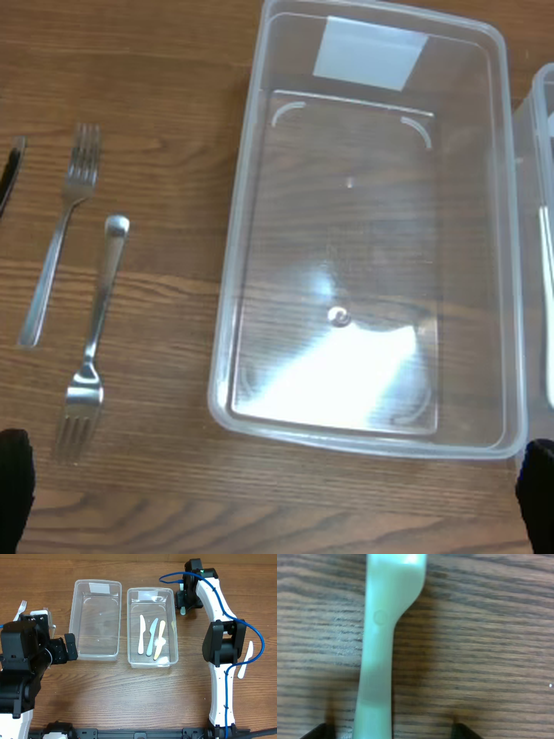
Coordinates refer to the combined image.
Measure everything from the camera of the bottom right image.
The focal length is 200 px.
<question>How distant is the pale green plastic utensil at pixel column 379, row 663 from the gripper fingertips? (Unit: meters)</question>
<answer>Roughly 0.037 meters.</answer>
